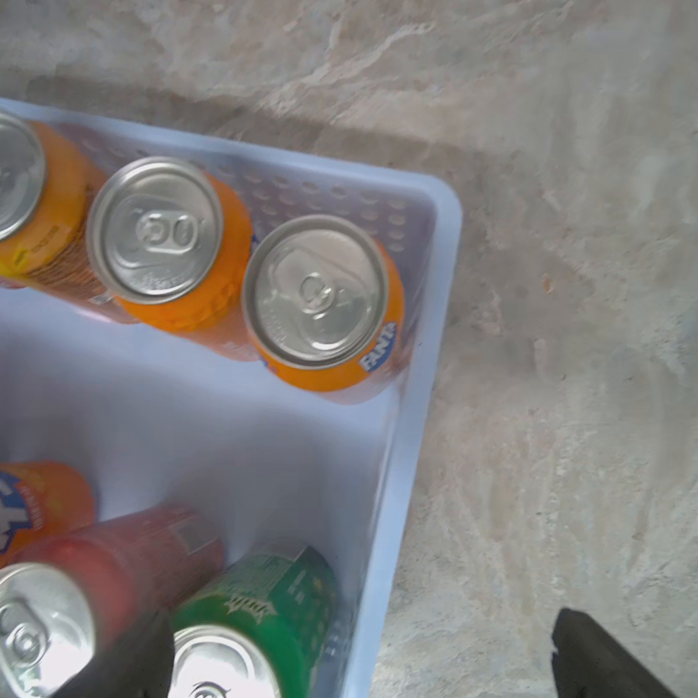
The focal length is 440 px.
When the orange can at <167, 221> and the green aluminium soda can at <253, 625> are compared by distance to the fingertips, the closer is the green aluminium soda can.
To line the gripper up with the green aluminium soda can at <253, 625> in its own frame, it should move 1.6 inches left and 2.3 inches down.
